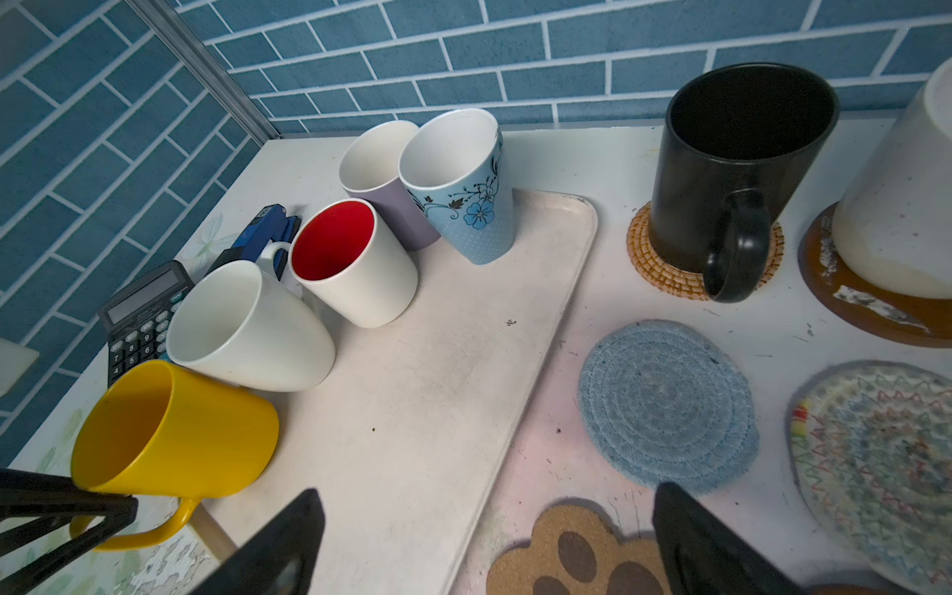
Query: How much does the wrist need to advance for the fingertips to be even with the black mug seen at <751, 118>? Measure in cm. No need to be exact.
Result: approximately 18 cm
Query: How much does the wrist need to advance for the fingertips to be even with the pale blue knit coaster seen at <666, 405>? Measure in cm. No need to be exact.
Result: approximately 11 cm
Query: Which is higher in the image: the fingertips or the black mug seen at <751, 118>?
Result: the black mug seen at <751, 118>
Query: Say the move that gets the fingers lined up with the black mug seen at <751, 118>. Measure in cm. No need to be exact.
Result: right 18 cm; up 9 cm
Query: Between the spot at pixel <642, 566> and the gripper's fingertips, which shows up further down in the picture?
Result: the spot at pixel <642, 566>
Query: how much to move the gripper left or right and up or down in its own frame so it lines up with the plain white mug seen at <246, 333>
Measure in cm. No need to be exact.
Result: left 16 cm; down 3 cm
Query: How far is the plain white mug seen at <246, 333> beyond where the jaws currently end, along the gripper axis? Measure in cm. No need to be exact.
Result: approximately 14 cm
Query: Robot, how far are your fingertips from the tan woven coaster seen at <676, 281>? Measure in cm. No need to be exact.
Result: approximately 23 cm
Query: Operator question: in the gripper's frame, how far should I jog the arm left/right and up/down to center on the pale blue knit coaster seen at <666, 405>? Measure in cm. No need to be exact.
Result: right 12 cm; down 6 cm
